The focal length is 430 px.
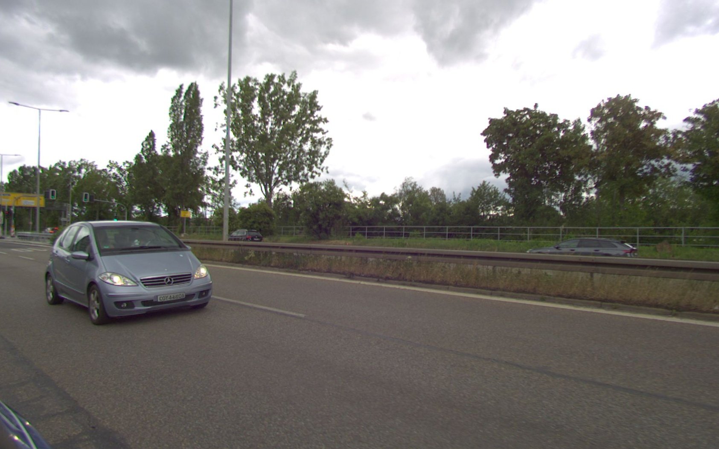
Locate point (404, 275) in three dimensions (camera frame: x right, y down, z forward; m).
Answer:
(1.11, 1.21, 10.45)

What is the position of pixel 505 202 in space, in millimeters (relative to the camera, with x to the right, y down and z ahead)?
(12679, -1867, 36808)

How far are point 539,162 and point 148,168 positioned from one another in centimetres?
5695

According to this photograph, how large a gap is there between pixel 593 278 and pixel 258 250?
10809 mm

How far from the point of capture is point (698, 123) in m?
26.3

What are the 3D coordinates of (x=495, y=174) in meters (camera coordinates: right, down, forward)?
(10.91, -3.89, 34.15)

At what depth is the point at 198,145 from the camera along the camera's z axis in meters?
59.4

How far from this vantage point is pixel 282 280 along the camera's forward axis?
421 inches

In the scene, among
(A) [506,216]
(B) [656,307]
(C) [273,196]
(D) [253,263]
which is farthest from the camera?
(C) [273,196]

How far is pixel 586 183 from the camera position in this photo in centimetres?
3487

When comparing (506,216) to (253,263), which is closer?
(253,263)

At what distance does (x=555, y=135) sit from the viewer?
30261 millimetres

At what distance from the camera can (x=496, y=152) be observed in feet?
106

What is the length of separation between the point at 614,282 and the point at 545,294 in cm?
119

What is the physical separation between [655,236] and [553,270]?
26.1 metres

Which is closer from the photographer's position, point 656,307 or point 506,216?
point 656,307

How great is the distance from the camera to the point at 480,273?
30.8ft

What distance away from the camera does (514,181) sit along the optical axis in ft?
106

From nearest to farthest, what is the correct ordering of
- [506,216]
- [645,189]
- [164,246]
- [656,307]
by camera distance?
[656,307] → [164,246] → [645,189] → [506,216]

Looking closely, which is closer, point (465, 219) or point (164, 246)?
point (164, 246)

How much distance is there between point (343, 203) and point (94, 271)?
31525 millimetres

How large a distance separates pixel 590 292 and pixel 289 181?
4586cm

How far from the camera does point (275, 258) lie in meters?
14.2
